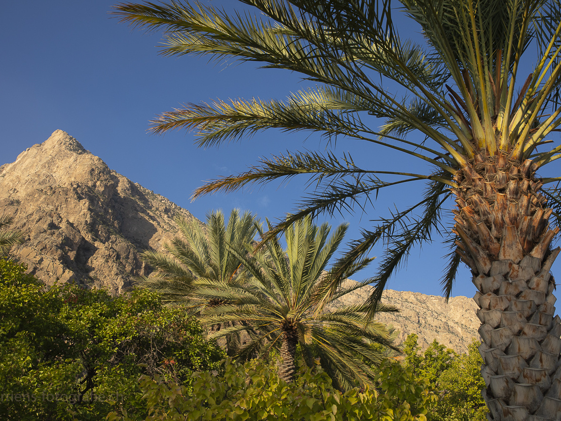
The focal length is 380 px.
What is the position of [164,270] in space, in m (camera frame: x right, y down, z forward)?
(-4.45, 2.29, 14.63)

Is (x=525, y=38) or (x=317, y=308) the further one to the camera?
(x=317, y=308)

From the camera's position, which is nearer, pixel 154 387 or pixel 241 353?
pixel 154 387

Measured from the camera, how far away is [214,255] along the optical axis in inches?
554

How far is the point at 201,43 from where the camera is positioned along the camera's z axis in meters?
4.64

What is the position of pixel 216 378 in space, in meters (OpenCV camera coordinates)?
(-0.60, 1.59, 3.63)

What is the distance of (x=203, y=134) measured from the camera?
5.88 m

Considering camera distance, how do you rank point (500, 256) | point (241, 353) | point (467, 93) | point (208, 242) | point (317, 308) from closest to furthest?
1. point (500, 256)
2. point (467, 93)
3. point (317, 308)
4. point (241, 353)
5. point (208, 242)

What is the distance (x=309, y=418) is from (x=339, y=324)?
380 inches

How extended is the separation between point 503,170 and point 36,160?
92231 mm

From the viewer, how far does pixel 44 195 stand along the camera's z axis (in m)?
51.3

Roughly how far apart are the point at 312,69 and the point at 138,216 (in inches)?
2424

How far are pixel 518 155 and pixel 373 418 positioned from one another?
121 inches

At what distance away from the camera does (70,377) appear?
6.49 metres

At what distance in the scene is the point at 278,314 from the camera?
1086 centimetres

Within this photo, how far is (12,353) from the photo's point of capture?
6158 millimetres

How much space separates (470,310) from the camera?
49.7 metres

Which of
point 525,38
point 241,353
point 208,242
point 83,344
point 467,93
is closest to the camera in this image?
point 467,93

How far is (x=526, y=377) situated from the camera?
3.17 metres

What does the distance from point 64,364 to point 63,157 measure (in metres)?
82.5

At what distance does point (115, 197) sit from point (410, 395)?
65845 millimetres

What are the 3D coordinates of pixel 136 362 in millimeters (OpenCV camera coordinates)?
(-3495, 3689, 9310)

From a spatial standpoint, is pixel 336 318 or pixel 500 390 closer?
pixel 500 390
